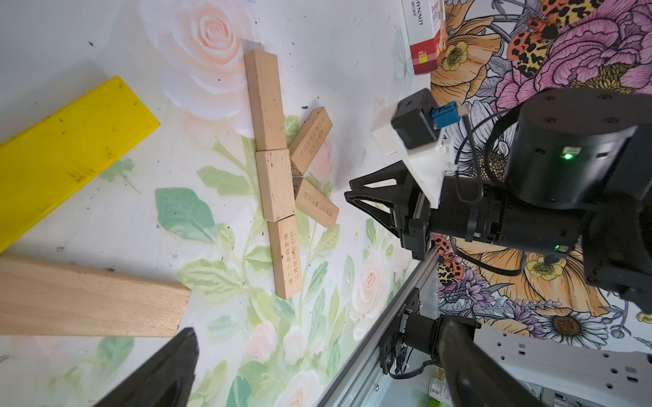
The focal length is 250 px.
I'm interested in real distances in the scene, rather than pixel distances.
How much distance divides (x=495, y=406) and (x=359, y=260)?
311 mm

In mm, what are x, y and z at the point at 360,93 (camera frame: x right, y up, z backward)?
(48, 147, -356)

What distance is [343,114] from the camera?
325mm

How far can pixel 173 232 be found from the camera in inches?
6.71

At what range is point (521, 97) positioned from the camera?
581 mm

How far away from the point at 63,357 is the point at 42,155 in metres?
0.100

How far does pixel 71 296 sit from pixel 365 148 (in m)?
0.338

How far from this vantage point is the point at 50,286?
0.379ft

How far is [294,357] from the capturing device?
0.907ft

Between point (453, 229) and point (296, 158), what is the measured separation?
0.545ft

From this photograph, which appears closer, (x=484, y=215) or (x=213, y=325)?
(x=213, y=325)

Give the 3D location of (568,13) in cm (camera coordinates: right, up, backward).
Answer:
(49.1, 35.9, -50.8)

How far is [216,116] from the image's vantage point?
0.189 m

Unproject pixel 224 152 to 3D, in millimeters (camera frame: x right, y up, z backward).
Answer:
(-81, 38, -196)

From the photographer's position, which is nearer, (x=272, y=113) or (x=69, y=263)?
(x=69, y=263)

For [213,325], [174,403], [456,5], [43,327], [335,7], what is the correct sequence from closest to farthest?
[174,403], [43,327], [213,325], [335,7], [456,5]

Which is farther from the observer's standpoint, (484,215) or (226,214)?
(484,215)

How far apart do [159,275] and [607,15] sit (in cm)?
81.4

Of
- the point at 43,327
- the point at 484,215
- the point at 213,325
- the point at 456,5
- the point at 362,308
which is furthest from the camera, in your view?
the point at 456,5

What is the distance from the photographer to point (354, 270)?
0.370 metres

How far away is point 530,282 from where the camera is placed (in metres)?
0.657

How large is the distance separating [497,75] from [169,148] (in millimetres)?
720

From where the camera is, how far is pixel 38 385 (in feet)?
0.407
